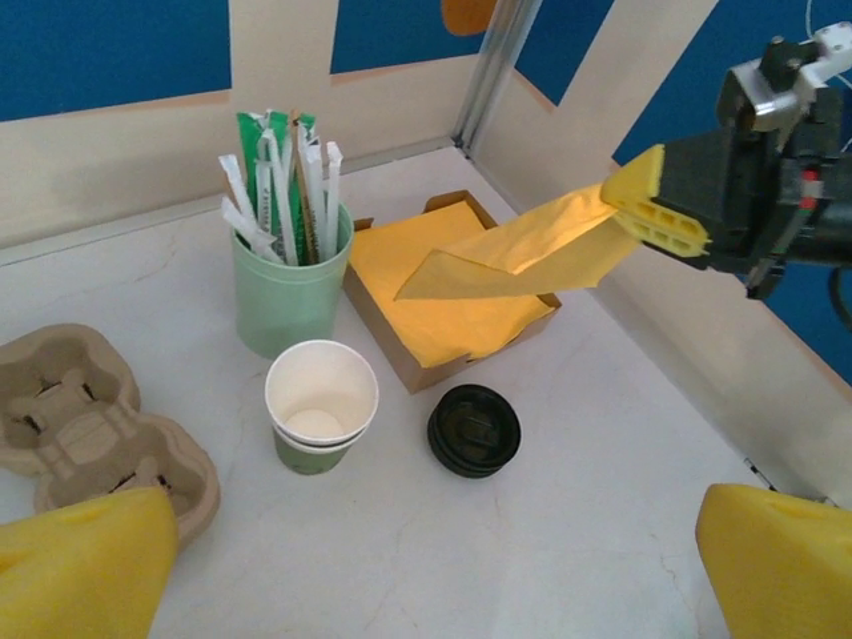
(1) What's the along-axis gap between the gripper tips and the black lid @ (x=474, y=429)?
Solution: 36.2 cm.
(2) With 50 cm more along my pointing direction, would I still be short of the cup @ (x=285, y=302)?
Solution: No.
(3) The cup @ (x=285, y=302) sideways from the fingers: how far?
Solution: Left by 13.1 cm.
